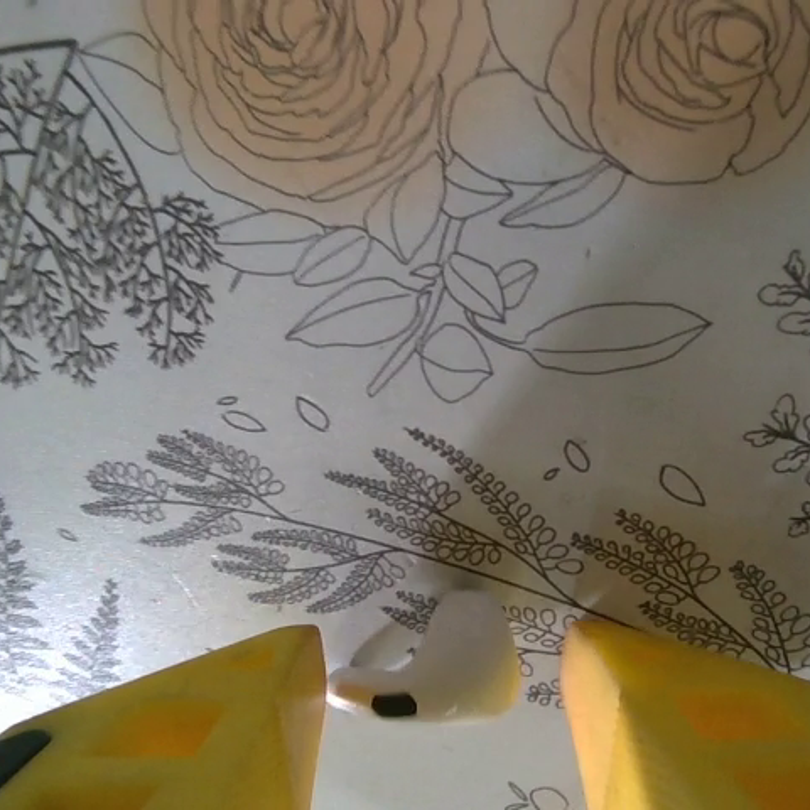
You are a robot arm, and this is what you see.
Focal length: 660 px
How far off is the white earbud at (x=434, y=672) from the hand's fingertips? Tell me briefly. From the fingertips, the distance to the white earbud at (x=434, y=672) comes to 1.3 centimetres.
